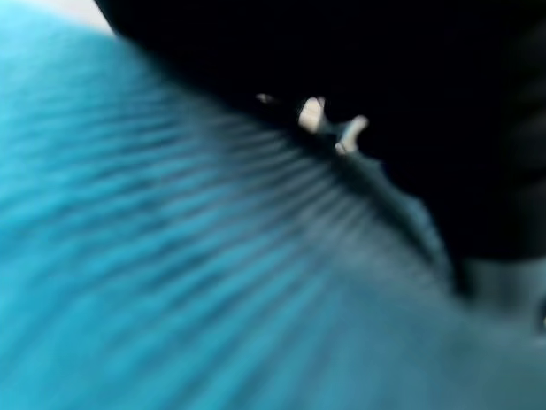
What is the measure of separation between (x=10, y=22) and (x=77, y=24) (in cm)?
4.7

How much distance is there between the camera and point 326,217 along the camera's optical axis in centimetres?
7.9

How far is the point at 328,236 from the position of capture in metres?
0.07

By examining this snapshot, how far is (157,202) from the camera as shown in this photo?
6.4cm

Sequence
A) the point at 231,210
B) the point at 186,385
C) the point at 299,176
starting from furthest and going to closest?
the point at 299,176 > the point at 231,210 > the point at 186,385

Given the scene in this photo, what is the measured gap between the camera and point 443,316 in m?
0.07

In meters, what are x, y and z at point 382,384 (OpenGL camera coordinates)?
(0.020, -0.033, -0.049)

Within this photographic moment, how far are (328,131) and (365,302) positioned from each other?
0.09 meters

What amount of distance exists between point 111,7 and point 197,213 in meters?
0.09

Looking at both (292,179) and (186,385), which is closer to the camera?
(186,385)

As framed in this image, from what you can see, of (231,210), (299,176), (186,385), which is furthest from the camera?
(299,176)

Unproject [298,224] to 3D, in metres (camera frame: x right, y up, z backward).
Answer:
(0.007, -0.005, -0.074)

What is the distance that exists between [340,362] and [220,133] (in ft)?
0.23

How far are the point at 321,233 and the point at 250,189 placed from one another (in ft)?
0.08

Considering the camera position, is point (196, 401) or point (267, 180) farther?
point (267, 180)

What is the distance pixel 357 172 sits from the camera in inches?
3.99

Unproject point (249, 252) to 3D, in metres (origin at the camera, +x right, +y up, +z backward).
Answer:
(-0.005, -0.011, -0.064)

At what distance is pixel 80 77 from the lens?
3.09 inches

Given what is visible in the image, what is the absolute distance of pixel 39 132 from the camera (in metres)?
0.06

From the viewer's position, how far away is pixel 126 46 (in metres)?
0.09

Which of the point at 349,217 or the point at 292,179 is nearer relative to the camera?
the point at 349,217

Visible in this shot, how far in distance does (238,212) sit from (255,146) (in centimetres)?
2.8

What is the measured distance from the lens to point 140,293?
0.05 metres
